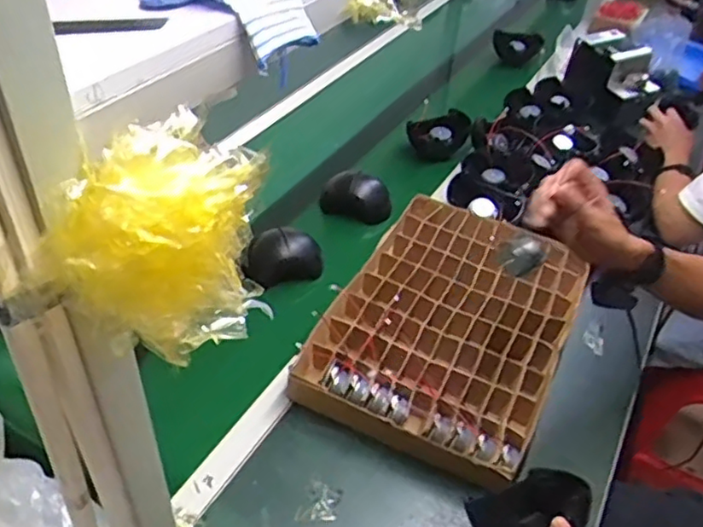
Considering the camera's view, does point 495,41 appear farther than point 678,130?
Yes

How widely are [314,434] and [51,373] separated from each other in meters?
0.429

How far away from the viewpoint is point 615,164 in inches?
48.85

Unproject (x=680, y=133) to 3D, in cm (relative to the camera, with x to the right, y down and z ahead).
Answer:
(68.0, -26.9, 133.6)

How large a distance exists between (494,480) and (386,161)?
83.0 centimetres

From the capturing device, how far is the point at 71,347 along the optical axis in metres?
0.444

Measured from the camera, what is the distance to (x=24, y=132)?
346 mm

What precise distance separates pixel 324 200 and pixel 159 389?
441 millimetres

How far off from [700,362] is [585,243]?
0.747 m

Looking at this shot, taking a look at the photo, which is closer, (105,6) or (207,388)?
(105,6)

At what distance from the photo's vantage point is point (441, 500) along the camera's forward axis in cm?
76.2

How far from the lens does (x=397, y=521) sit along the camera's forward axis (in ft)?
2.423

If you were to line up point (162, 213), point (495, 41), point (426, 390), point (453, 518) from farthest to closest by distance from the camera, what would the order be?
point (495, 41)
point (426, 390)
point (453, 518)
point (162, 213)

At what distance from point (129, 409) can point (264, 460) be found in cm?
29.2

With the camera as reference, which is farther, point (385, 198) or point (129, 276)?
point (385, 198)

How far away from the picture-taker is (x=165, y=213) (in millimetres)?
344

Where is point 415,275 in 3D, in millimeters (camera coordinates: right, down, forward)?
(97, 19, 982)

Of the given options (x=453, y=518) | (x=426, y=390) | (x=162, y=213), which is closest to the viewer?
(x=162, y=213)

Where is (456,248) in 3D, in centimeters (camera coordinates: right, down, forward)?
(16.9, -2.4, 103.7)

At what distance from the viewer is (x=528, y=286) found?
1.006 metres

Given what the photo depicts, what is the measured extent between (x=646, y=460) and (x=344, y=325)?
982 mm

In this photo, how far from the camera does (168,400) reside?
1.133 metres

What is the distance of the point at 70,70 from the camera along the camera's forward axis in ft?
1.671
